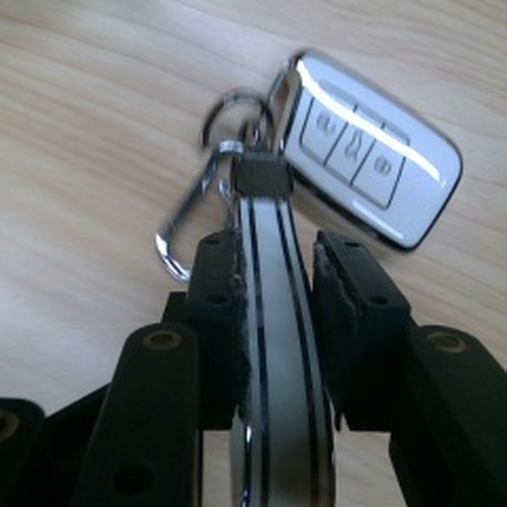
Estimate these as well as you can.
### How long does the car key fob measure from end to end?
6.6 cm

### Edge to edge, how wide is the car key fob?
3.8 cm

### distance from camera to the car key fob?
14.0 cm

